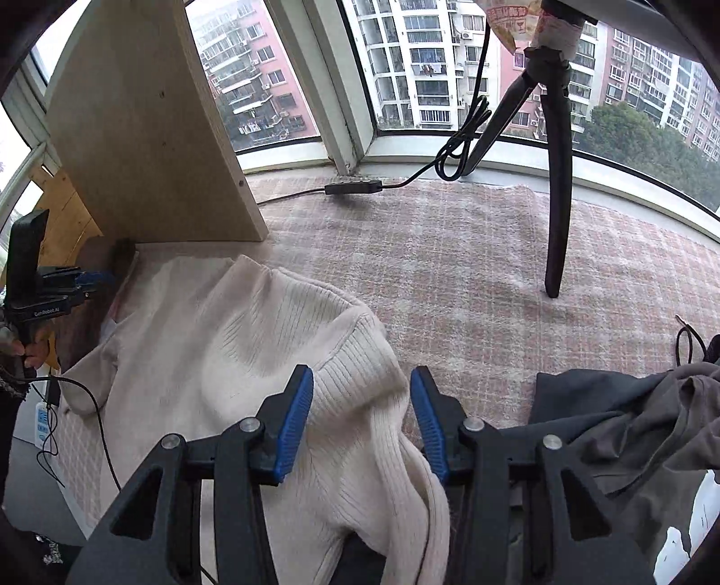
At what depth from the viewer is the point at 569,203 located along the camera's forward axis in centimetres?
15.1

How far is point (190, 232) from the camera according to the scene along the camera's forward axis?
313 millimetres

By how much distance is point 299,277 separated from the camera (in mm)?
248

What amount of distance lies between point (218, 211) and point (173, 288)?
0.416 feet

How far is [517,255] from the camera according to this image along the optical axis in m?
0.221

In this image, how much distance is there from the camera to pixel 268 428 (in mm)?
76

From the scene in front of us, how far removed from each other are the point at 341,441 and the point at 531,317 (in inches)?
6.82

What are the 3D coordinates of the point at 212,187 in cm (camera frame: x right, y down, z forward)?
(-15.6, -11.5, 24.5)

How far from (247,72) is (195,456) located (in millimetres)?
410

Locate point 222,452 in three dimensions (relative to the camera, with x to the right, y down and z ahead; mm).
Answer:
(-39, 44, 62)

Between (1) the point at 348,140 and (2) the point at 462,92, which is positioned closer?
(2) the point at 462,92

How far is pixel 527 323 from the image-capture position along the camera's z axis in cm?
19.1

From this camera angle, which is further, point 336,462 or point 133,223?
point 133,223

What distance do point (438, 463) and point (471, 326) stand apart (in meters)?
0.151

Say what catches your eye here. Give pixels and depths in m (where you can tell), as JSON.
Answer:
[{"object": "tripod leg", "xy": [558, 179], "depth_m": 0.146}, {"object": "dark grey garment", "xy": [630, 427]}]

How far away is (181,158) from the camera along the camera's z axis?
8.42 inches

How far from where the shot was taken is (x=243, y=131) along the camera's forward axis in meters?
0.345

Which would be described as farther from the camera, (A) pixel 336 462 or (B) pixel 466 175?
(B) pixel 466 175
